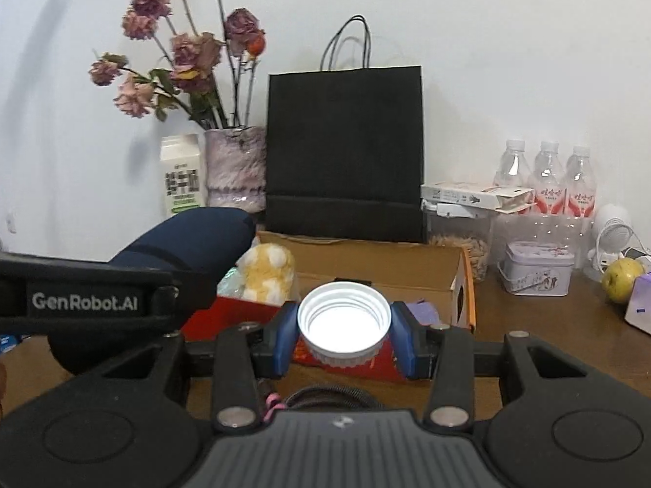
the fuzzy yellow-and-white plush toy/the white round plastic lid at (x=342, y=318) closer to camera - the white round plastic lid
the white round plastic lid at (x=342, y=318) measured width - 3 centimetres
